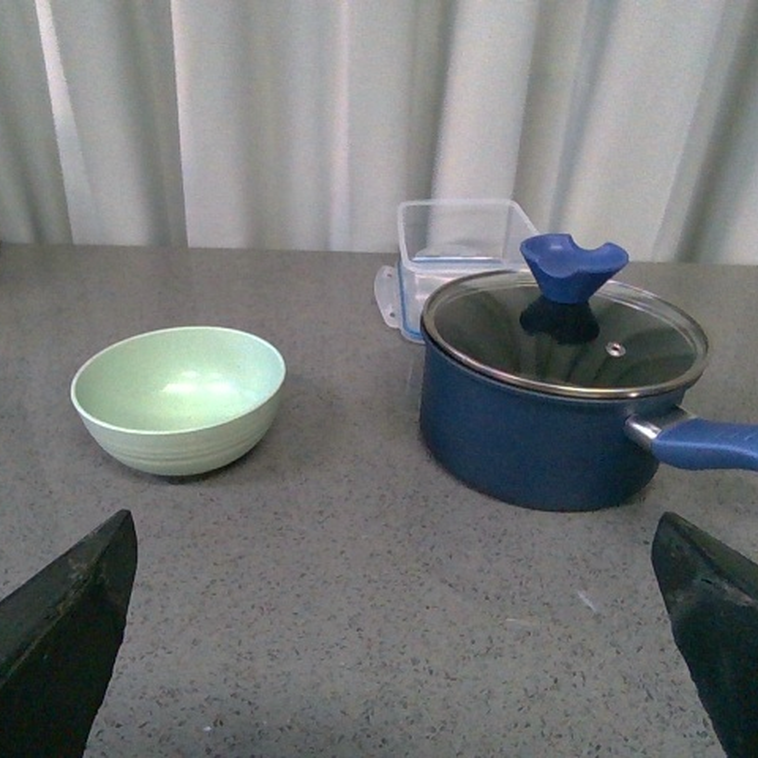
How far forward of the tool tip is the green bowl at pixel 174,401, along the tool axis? around 12.4 in
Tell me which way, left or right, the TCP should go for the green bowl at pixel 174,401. left
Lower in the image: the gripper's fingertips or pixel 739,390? the gripper's fingertips
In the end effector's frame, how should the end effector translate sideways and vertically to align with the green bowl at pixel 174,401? left 4.8 in and down 6.7 in
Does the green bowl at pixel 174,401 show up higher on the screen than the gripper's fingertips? yes
